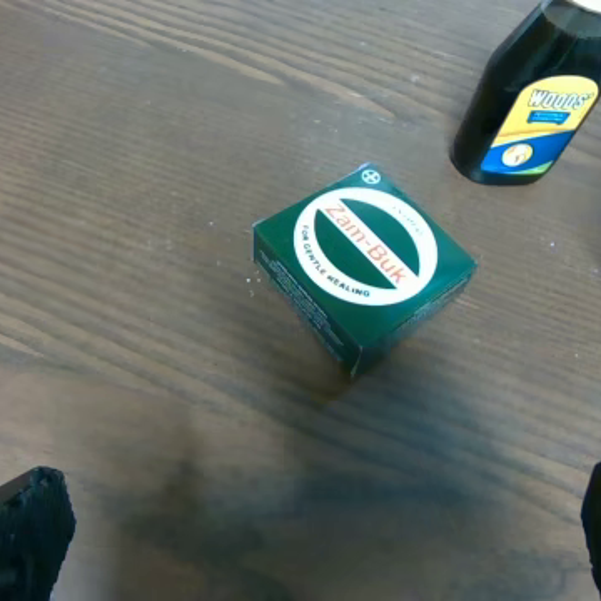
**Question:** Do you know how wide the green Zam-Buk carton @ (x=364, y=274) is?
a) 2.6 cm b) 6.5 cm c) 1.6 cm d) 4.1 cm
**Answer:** b) 6.5 cm

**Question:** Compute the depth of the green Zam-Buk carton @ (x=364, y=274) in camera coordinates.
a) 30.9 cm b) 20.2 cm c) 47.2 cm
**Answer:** b) 20.2 cm

